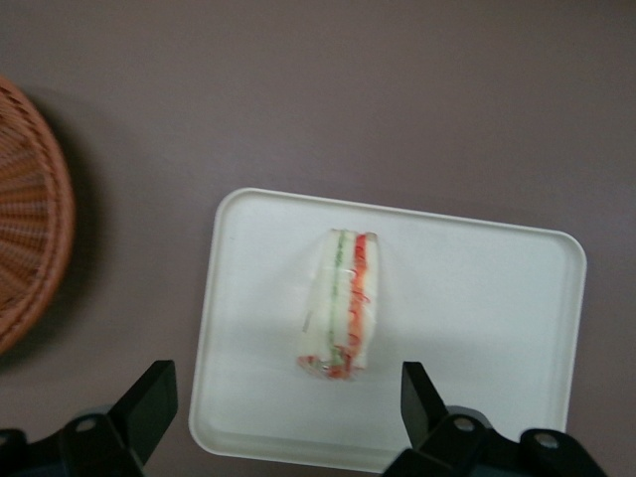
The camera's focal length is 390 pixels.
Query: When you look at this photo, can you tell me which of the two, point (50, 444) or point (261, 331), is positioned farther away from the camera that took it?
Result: Point (261, 331).
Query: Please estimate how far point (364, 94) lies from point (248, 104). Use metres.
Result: 0.118 m.
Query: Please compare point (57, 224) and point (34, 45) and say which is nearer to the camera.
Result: Point (57, 224).
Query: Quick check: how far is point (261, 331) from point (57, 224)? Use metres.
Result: 0.205 m.
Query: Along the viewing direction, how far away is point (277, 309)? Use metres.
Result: 0.388 m.
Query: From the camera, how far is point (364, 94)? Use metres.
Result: 0.394 m.
